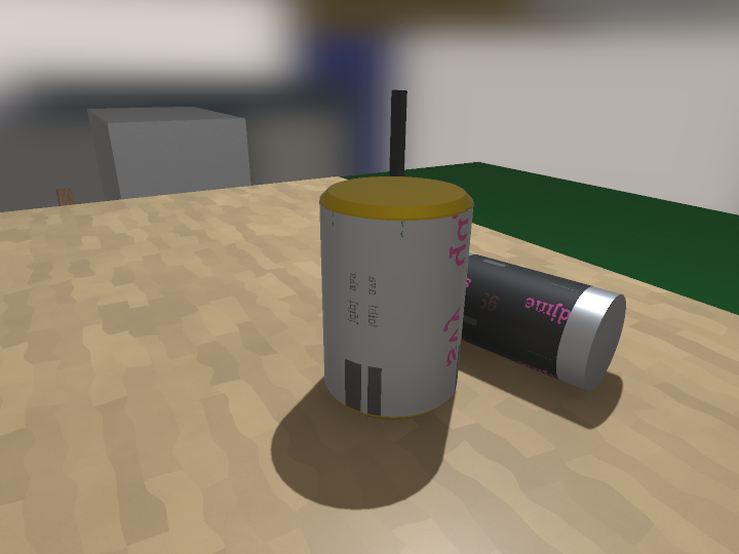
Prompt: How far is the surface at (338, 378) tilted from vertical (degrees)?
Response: Approximately 0°.

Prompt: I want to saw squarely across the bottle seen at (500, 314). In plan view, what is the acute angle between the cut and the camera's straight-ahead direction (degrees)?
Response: Approximately 43°.

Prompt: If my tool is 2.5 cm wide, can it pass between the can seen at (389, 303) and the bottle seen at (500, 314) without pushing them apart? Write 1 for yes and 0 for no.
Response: 0

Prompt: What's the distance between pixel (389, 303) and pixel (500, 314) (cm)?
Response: Approximately 8.6 cm.

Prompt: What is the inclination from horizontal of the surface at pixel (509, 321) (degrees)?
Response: Approximately 75°.

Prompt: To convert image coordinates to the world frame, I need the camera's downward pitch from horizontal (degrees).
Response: Approximately 22°.

